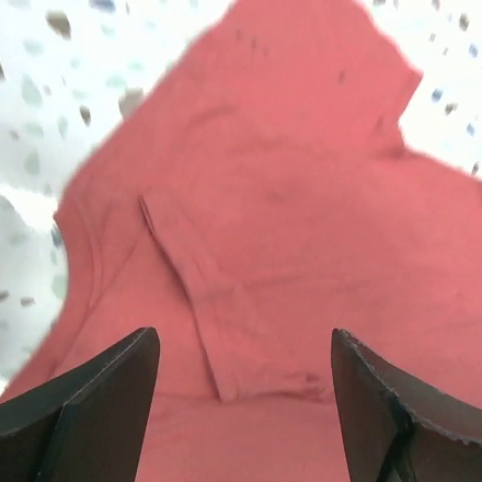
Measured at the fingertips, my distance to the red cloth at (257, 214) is 24 centimetres.
